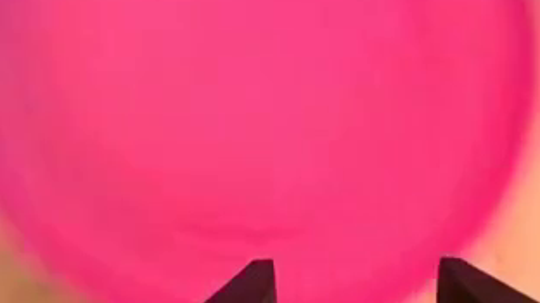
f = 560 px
The estimated depth of pixel (371,284) from the camera is 7 in.
Pixel (231,38) sits 8 in from the camera.
The photo places pixel (340,206) at a depth of 8 in.
In camera coordinates, pixel (161,106) has a depth of 8 in.
